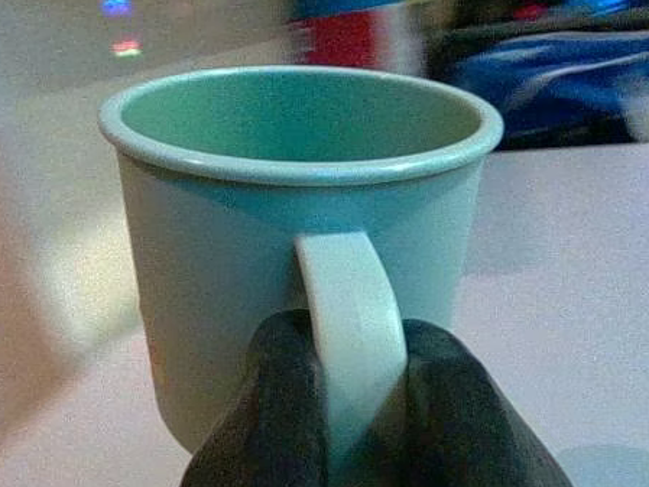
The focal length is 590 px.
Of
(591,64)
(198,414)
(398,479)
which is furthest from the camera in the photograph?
(591,64)

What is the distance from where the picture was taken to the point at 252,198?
9.3 centimetres

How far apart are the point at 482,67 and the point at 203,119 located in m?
0.818

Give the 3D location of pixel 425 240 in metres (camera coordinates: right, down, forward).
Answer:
(0.018, 0.000, 0.106)

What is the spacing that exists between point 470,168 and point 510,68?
2.756 feet

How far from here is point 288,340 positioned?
0.260ft

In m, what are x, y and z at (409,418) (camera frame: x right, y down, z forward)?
(0.011, 0.022, 0.073)

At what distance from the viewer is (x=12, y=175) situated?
363 millimetres

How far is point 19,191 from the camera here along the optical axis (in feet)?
1.208

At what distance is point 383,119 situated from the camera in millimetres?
155

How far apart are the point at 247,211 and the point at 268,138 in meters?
0.075

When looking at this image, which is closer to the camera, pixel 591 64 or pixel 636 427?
pixel 636 427

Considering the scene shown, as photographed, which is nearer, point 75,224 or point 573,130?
point 75,224

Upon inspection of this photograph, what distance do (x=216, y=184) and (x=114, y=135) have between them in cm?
2.4

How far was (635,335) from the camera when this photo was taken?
365mm

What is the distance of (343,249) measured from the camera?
0.091m

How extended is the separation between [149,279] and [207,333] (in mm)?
18

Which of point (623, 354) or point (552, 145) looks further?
point (552, 145)

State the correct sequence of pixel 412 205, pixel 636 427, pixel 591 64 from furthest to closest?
pixel 591 64 > pixel 636 427 > pixel 412 205

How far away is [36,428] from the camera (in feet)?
1.156

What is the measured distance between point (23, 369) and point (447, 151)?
40.4 cm

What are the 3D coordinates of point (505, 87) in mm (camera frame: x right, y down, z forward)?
(262, -225, 873)

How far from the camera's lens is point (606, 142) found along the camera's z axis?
864 millimetres
